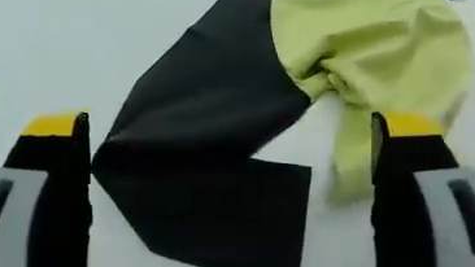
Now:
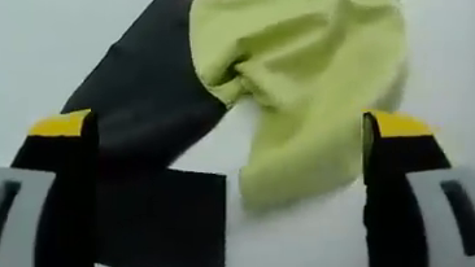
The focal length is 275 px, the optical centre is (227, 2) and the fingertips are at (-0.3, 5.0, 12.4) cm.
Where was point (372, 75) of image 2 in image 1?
[445, 85]
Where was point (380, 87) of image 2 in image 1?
[451, 98]
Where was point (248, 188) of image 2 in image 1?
[331, 181]
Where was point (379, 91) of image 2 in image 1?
[450, 102]
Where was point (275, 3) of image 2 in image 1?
[355, 6]
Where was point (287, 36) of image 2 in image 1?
[368, 40]
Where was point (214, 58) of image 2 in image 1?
[302, 52]
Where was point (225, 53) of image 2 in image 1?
[313, 48]
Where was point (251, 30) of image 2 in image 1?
[338, 28]
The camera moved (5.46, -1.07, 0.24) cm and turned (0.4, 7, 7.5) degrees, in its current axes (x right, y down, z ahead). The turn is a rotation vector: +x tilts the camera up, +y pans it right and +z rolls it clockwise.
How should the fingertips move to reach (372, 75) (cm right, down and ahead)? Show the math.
In image 1: (445, 85)
Lens distortion: too large to triangulate
Depth by eye ~ 19.5 cm
Right of the camera ~ 11.8 cm
Down from the camera ~ 5.9 cm
Offset = (right, down, depth) - fingertips = (11.8, 5.9, 19.5) - (-0.3, 5.0, 12.4) = (12.1, 0.9, 7.1) cm
Between the fingers? no
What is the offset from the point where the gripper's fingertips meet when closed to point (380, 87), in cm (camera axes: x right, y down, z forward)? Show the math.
In image 1: (451, 98)
Lens distortion: too large to triangulate
Depth by eye ~ 18.2 cm
Right of the camera ~ 11.9 cm
Down from the camera ~ 6.6 cm
Offset = (right, down, depth) - fingertips = (11.9, 6.6, 18.2) - (-0.3, 5.0, 12.4) = (12.2, 1.6, 5.8) cm
Between the fingers? no
